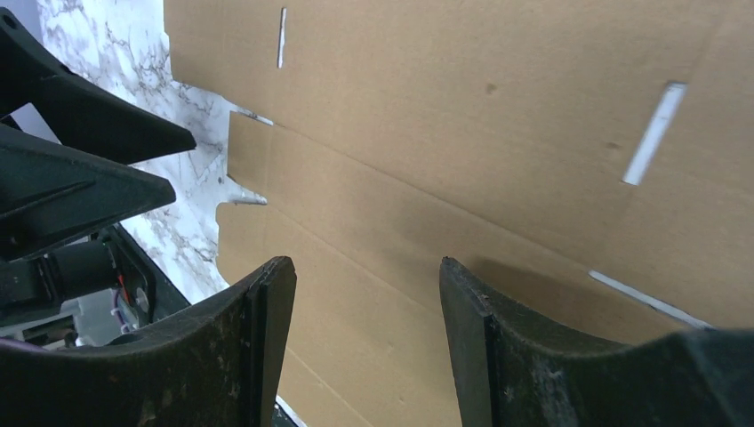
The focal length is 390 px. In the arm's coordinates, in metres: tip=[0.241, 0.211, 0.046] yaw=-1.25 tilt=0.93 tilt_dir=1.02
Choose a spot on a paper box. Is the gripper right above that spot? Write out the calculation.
Paper box: at (462, 107)
Spot straight below the gripper: (416, 245)
Error right in the image ≈ 0.022 m
Error up in the image ≈ 0.059 m
Image right, in the arm's axes = (cos(yaw), sin(yaw)) = (cos(-1.25), sin(-1.25)) = (0.315, -0.949)
Image up, in the arm's axes = (-sin(yaw), cos(yaw)) = (0.949, 0.315)
Move = error right × image right + error up × image up = 0.022 × (0.315, -0.949) + 0.059 × (0.949, 0.315) = (0.063, -0.002) m
Goal = tip + move = (0.241, 0.211) + (0.063, -0.002) = (0.304, 0.209) m
Length of the move = √(0.063² + (-0.002)²) = 0.063 m
Lined up (within 0.02 m)? 0.063 ≥ 0.02, so no
